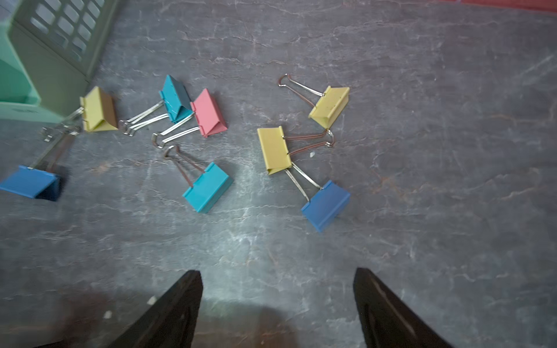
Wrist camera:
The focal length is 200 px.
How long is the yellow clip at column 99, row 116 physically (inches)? Approximately 2 inches.
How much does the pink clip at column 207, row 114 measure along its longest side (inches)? Maybe 2 inches.
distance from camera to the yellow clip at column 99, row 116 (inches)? Estimated at 10 inches.
